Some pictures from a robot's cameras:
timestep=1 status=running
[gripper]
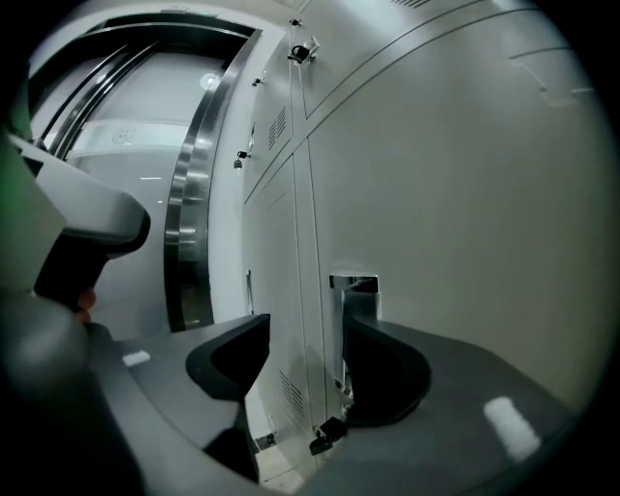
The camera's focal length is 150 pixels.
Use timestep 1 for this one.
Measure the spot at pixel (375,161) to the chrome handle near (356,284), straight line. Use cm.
About 8.5 centimetres

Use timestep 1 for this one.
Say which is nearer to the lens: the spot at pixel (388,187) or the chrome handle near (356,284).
The spot at pixel (388,187)

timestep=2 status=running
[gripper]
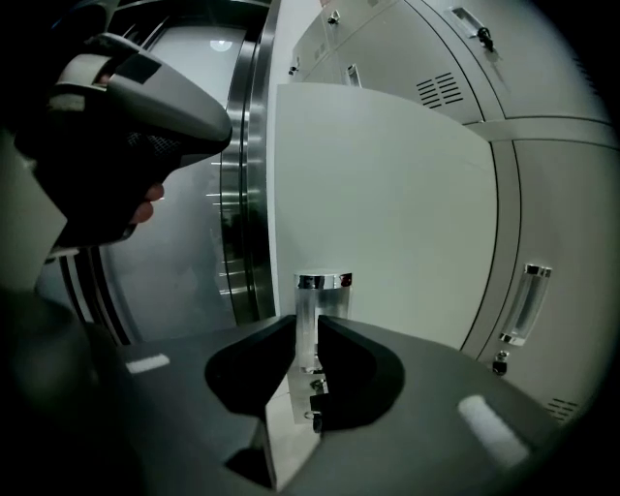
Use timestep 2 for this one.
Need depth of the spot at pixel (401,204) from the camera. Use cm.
About 21.2 centimetres

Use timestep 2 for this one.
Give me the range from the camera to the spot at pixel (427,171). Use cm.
About 17.0 centimetres

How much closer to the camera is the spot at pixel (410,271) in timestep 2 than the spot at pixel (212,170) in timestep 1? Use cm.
15.9 centimetres

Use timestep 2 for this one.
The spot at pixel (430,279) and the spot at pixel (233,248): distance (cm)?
About 74.4 centimetres

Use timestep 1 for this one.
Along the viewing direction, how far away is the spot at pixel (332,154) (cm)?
About 11.0 centimetres

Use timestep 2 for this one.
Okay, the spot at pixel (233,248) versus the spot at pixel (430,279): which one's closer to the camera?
The spot at pixel (430,279)

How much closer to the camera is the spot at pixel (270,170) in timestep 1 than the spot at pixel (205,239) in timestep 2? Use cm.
39.4 centimetres

